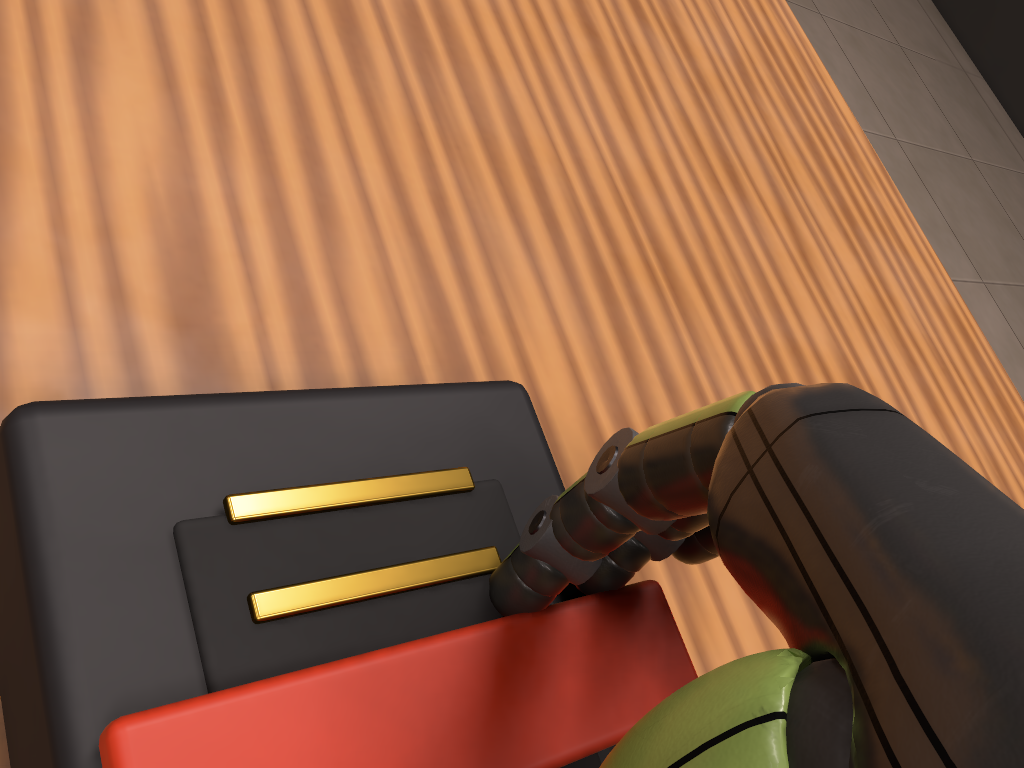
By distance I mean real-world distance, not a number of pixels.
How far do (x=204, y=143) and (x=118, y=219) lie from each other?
4.5 cm

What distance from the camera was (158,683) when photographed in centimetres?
16.1

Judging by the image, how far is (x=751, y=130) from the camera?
0.523m

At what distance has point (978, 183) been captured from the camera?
3524mm

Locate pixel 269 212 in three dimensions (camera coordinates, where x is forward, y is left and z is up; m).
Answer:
(0.290, 0.076, 0.054)

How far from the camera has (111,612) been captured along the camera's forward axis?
0.163 m

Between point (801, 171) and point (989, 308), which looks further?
point (989, 308)

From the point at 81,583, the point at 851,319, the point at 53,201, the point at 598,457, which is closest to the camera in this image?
the point at 81,583

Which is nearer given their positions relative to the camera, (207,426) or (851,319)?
(207,426)

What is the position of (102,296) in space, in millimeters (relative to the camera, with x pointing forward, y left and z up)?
(243, 108, 23)

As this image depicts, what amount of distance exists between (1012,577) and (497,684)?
118 mm

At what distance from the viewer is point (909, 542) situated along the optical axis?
3.77 inches

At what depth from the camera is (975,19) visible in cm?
437.3

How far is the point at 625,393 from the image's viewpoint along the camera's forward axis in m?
0.345

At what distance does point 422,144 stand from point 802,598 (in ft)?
0.919

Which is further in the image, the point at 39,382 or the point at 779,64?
the point at 779,64

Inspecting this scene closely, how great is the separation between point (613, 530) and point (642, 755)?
0.085m

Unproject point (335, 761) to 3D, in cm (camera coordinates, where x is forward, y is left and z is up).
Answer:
(16.0, 3.1, -6.6)

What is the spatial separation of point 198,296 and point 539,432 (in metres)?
0.104

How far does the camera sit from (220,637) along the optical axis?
0.552ft

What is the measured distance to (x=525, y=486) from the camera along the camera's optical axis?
232 millimetres

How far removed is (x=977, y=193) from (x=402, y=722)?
3811mm

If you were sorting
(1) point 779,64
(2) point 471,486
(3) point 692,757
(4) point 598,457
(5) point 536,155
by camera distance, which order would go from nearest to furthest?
(3) point 692,757 → (4) point 598,457 → (2) point 471,486 → (5) point 536,155 → (1) point 779,64
